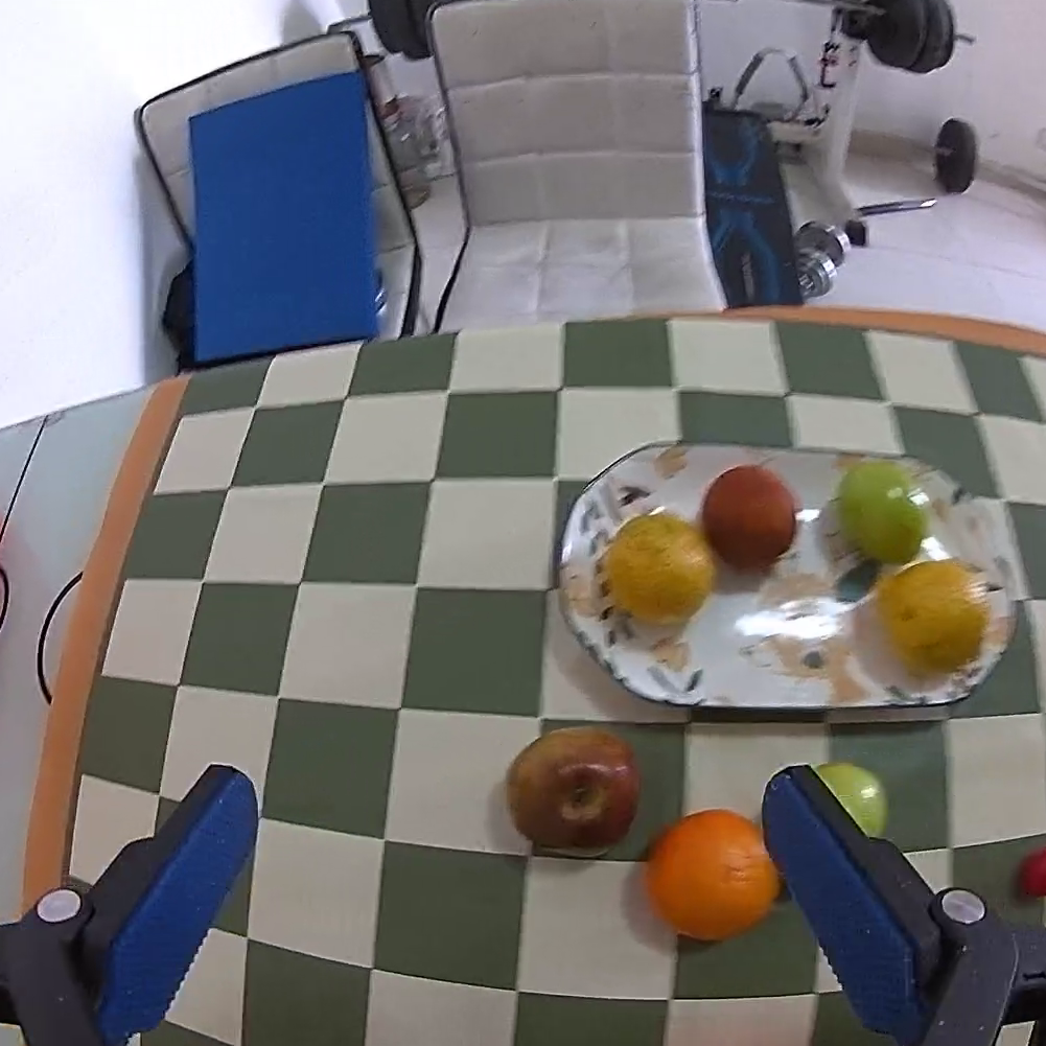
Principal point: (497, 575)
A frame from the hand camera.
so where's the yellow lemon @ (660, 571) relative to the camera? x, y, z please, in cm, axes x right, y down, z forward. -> (7.5, -0.7, 30.5)
